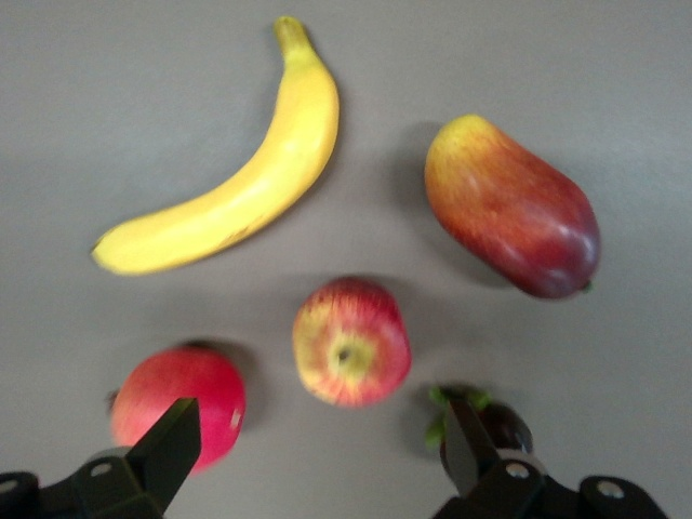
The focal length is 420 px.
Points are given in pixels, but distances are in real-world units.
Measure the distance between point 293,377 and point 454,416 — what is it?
0.183 m

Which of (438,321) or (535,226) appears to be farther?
(438,321)

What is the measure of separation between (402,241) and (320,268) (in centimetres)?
5.8

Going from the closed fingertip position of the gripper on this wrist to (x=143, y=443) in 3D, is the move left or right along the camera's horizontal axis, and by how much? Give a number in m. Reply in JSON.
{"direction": "left", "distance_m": 0.048}

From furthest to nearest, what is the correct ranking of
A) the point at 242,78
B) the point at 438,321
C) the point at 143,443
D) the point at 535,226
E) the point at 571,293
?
the point at 438,321, the point at 242,78, the point at 571,293, the point at 535,226, the point at 143,443

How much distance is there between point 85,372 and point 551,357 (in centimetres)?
33.9

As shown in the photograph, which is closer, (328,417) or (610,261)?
(610,261)

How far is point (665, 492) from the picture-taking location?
1.016 ft

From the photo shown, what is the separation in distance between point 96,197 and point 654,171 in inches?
14.37

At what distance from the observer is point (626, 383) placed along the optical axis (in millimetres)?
293

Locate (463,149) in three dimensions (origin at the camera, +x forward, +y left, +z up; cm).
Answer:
(22.2, -6.0, 6.1)

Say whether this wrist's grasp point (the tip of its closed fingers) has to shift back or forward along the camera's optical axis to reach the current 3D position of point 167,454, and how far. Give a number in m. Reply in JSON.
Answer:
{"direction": "back", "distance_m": 0.040}

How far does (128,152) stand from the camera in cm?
27.4

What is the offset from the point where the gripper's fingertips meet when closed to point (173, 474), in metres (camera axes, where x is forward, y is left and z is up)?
(-0.036, 0.044, -0.003)

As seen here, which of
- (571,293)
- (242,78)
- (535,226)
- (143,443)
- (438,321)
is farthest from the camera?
(438,321)

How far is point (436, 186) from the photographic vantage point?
234 mm

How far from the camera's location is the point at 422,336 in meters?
0.293

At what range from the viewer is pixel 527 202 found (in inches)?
8.49

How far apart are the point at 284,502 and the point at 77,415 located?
6.80 inches

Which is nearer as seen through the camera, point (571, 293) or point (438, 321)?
point (571, 293)

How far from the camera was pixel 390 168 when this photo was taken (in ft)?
0.886

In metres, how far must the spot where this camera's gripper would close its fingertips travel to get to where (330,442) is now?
0.165

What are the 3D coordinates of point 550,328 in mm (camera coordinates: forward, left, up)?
(287, -139, -44)

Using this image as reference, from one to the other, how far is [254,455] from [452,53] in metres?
0.313

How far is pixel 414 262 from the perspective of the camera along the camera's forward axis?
0.925 feet

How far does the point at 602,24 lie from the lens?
0.811 feet

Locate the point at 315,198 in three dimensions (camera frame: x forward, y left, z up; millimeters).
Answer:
(276, 23, 43)
